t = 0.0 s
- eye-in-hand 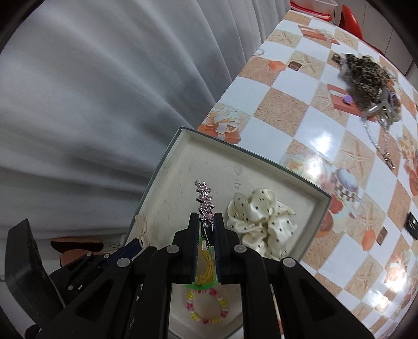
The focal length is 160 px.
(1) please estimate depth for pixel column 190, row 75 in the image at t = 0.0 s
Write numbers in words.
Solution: Forty-two centimetres
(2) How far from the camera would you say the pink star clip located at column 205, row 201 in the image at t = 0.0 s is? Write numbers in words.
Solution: Thirteen centimetres
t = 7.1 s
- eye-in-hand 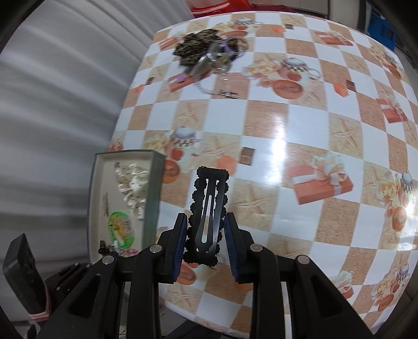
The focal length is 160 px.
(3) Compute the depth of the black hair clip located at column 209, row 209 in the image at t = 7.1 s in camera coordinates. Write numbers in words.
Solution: Twelve centimetres
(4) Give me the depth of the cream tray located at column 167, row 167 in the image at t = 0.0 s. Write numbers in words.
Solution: Twenty-three centimetres
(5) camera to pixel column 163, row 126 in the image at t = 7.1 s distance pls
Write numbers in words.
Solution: Twenty-nine centimetres
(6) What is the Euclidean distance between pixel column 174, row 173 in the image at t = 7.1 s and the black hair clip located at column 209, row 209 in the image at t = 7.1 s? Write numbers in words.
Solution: Sixteen centimetres
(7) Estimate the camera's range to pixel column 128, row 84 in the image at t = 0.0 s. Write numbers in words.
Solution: Thirty-one centimetres
